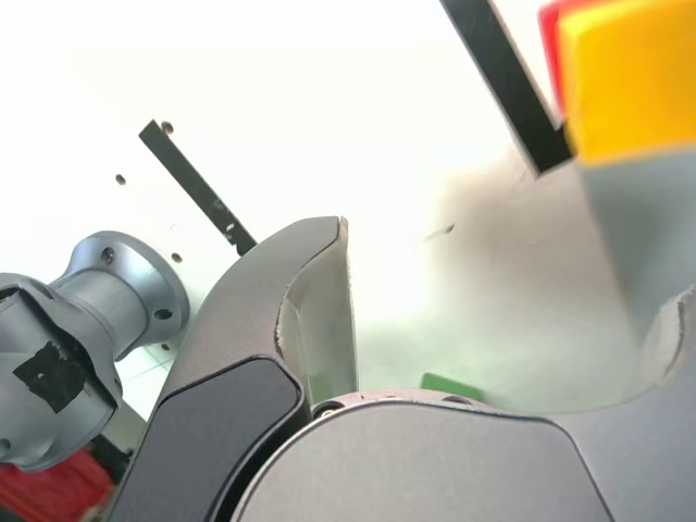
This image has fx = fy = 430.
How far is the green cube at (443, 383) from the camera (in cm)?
29.8
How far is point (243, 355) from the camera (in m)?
0.074
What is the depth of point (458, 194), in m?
0.227
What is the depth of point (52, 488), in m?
1.369
